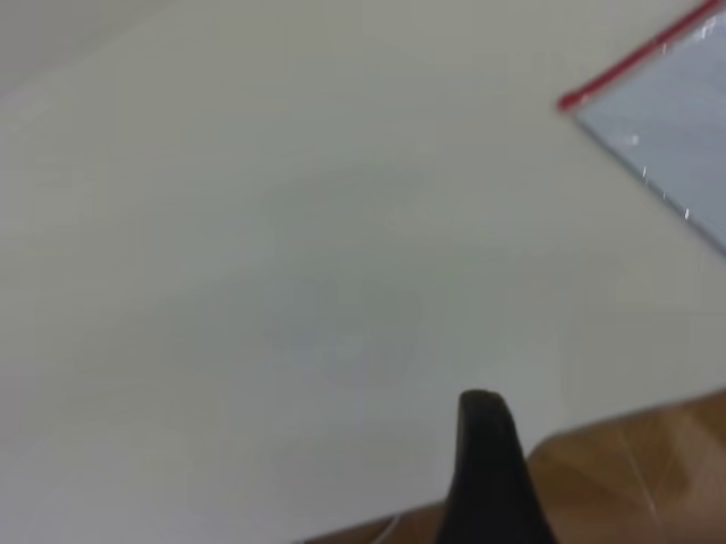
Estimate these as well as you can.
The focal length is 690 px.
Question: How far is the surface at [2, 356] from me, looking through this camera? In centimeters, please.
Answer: I'd estimate 54.2 cm.

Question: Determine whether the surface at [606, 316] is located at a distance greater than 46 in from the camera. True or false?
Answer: False.

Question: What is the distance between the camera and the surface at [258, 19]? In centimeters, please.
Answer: About 66.3 cm from the camera.

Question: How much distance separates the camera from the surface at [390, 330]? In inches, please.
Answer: It's roughly 21.1 in from the lens.

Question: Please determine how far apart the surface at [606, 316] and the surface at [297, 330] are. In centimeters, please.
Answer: Estimated: 23.6 cm.

